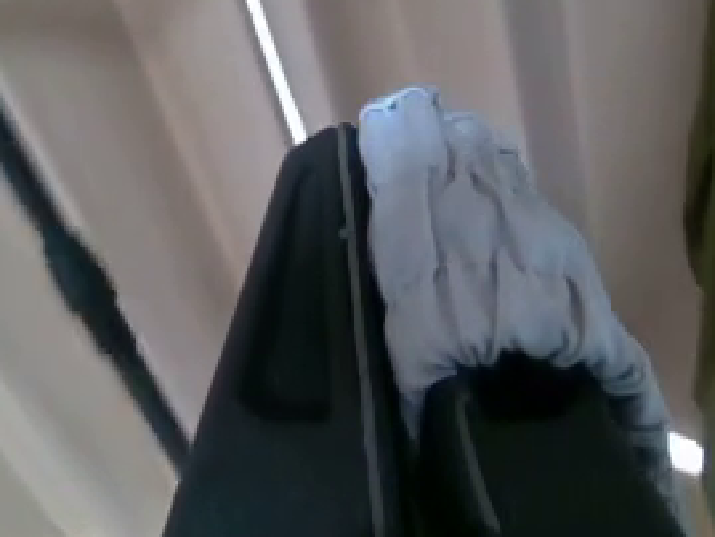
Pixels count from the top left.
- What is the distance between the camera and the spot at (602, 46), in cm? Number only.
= 77.4
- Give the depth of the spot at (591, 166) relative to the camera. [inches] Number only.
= 34.1
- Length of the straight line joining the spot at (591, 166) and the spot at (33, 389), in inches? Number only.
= 25.1
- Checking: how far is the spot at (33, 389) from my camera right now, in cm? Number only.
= 94.7
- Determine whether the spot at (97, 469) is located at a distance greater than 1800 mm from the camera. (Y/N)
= N
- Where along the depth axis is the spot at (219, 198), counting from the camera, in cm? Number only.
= 84.6
